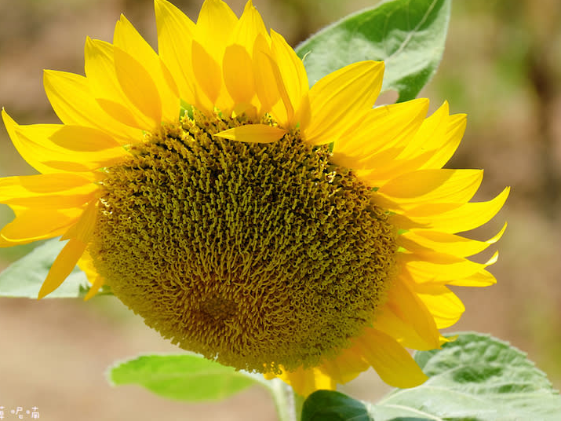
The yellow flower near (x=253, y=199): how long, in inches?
7.3 inches
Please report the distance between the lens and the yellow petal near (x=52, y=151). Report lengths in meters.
0.362 meters
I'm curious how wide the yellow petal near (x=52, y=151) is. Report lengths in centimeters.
1.8 centimeters
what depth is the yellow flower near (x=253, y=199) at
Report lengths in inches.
13.7 inches
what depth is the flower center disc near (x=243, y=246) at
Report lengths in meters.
0.355 meters
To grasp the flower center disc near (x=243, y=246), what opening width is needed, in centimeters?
11.0 centimeters
